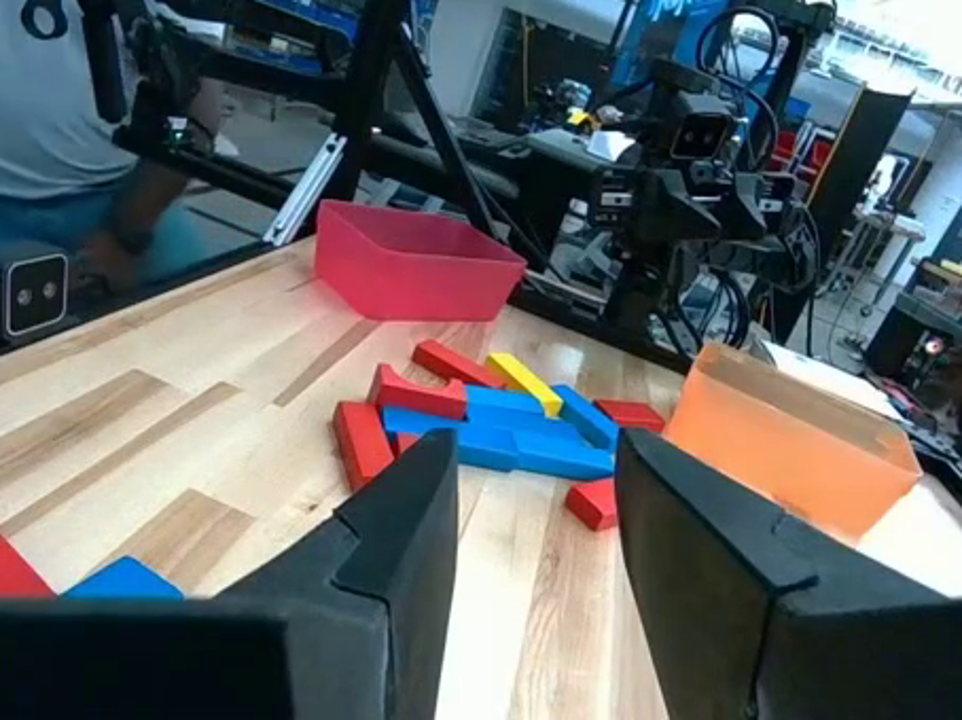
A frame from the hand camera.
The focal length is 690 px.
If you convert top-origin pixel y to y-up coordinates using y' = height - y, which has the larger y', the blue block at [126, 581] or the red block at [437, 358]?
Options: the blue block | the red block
the red block
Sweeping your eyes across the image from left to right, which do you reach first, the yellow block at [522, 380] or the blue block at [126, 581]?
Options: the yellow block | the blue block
the blue block
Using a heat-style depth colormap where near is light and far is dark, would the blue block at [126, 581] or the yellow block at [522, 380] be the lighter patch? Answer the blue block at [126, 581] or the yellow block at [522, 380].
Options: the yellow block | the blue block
the blue block
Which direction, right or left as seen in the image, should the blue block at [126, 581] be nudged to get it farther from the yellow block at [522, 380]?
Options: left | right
left
